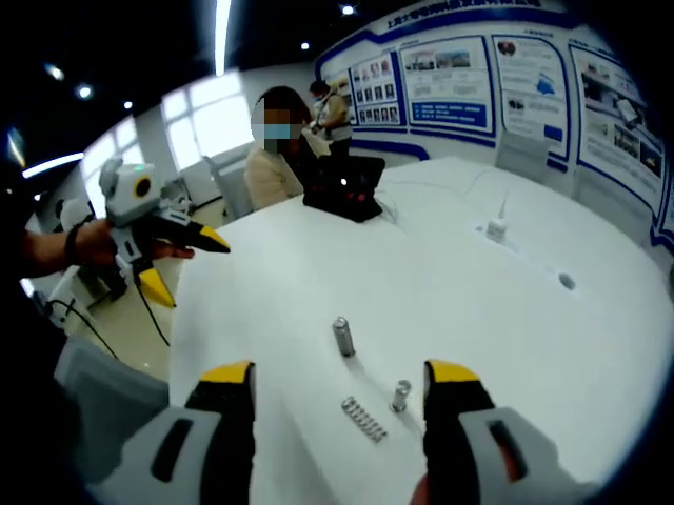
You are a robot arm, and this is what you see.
> Distance from camera to pixel 256,436: does it exceed 300 millimeters?
Options: Yes | No
No
> Which one is less deep in the scene, pixel 495,159 or the seated person seen at 276,158?
Options: the seated person seen at 276,158 | pixel 495,159
the seated person seen at 276,158
> Check whether pixel 421,284 lies at a greater depth than pixel 234,377.
Options: No | Yes
Yes
> What is the range offset of pixel 381,112 behind pixel 263,443?
Options: 2378 millimeters | 278 millimeters | 569 millimeters | 1163 millimeters
2378 millimeters
